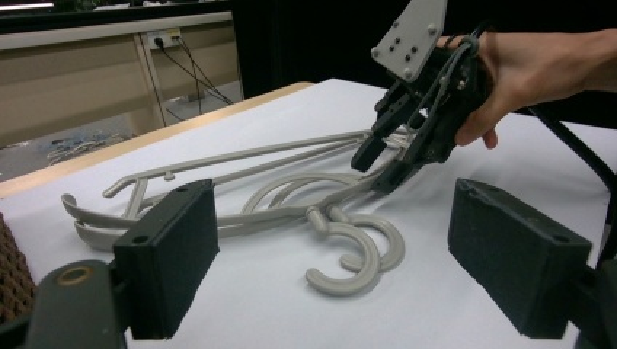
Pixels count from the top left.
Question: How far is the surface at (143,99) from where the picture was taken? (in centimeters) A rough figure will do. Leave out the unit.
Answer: 156

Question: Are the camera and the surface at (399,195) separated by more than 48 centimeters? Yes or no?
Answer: no

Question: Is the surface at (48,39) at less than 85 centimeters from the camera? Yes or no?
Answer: no

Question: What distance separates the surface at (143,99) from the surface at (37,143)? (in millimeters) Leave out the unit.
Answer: 953

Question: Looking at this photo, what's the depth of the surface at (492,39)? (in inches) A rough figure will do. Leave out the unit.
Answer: 10

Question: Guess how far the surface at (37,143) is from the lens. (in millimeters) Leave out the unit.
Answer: 1931

